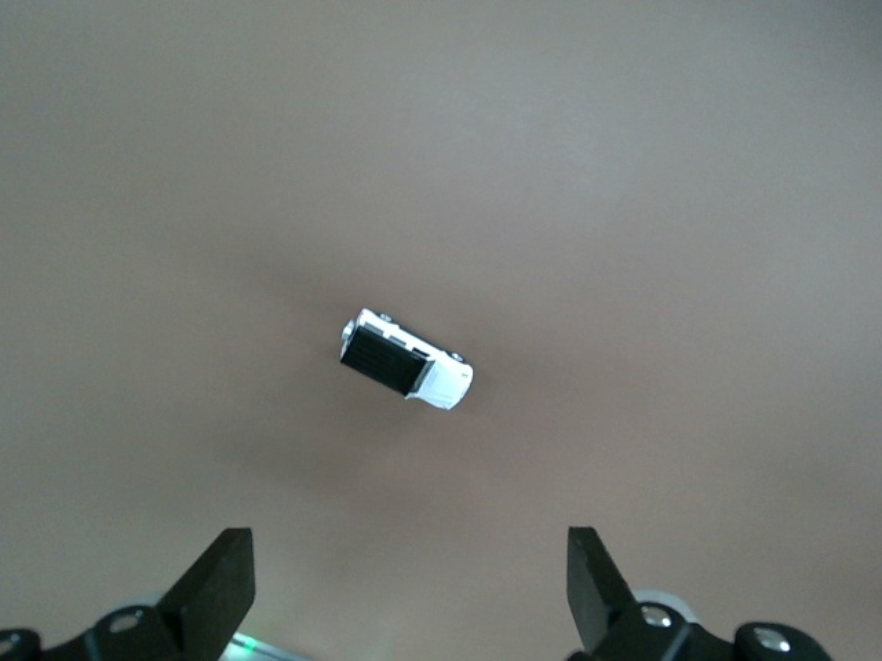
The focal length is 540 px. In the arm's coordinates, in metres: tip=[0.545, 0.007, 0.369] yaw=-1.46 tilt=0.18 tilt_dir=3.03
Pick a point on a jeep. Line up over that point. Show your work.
Jeep: at (407, 361)
Spot straight below the gripper: (449, 298)
Gap right in the image ≈ -0.037 m
Gap up in the image ≈ -0.047 m
Image right, in the arm's axes = (cos(yaw), sin(yaw)) = (cos(-1.46), sin(-1.46)) = (0.111, -0.994)
Image up, in the arm's axes = (-sin(yaw), cos(yaw)) = (0.994, 0.111)
Move = gap right · image right + gap up · image up = -0.037 · (0.111, -0.994) + (-0.047) · (0.994, 0.111) = (-0.051, 0.032) m
Goal = tip + move = (0.545, 0.007) + (-0.051, 0.032) = (0.494, 0.039) m
Distance to move = √((-0.051)² + 0.032²) = 0.060 m
Lined up before the move (within 0.02 m)? 0.060 ≥ 0.02, so no
